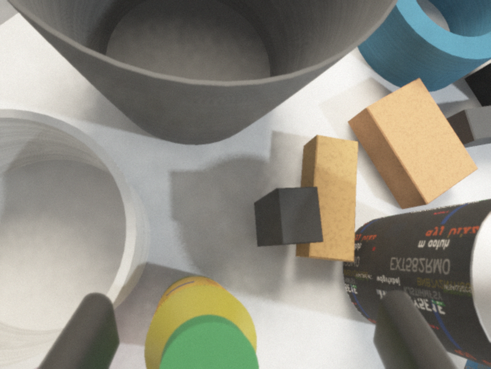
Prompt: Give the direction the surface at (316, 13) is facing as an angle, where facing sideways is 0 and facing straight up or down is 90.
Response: 10 degrees.

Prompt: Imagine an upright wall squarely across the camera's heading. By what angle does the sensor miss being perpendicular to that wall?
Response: 16 degrees.

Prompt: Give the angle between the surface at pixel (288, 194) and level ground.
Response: 0 degrees.

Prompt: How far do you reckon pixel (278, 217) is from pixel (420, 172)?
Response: 4.5 in.

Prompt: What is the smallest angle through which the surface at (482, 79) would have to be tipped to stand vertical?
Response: 0 degrees.

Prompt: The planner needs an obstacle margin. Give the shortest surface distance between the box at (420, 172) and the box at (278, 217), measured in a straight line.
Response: 2.9 in.

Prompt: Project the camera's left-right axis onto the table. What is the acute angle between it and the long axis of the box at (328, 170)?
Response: 84 degrees.

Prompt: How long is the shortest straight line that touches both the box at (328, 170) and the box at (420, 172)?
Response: 0.7 in.

